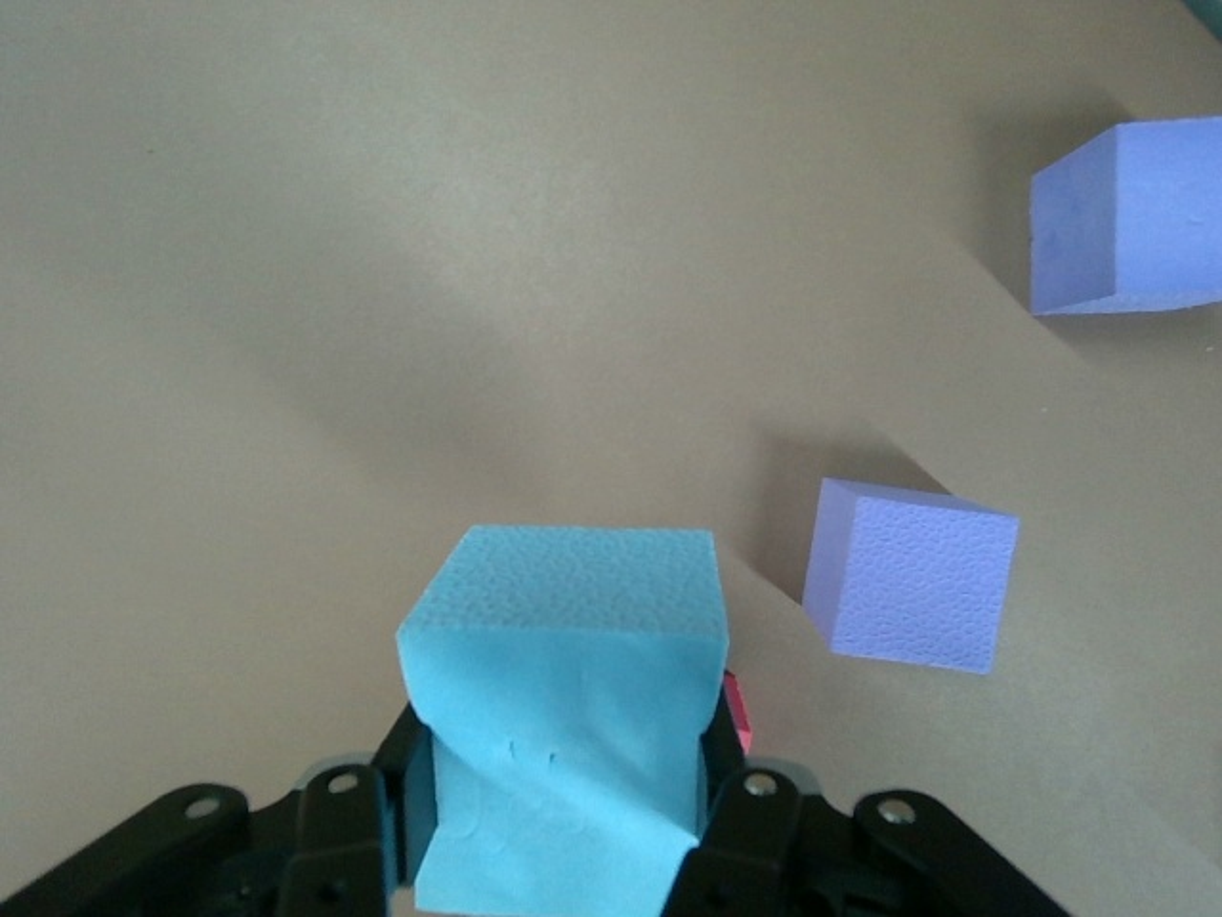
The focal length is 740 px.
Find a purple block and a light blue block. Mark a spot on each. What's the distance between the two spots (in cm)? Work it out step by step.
Purple block: at (1127, 214), depth: about 25.7 cm
Light blue block: at (562, 650), depth: about 13.4 cm
Gap in the image plane: about 22.5 cm
Depth gap = 25.7 - 13.4 = 12.3 cm
Total distance = sqrt(gap in the image plane^2 + depth gap^2) = sqrt(22.5^2 + 12.3^2) = 25.6 cm
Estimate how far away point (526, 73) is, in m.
0.321
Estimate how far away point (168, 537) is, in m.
0.350
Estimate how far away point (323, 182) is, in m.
0.330
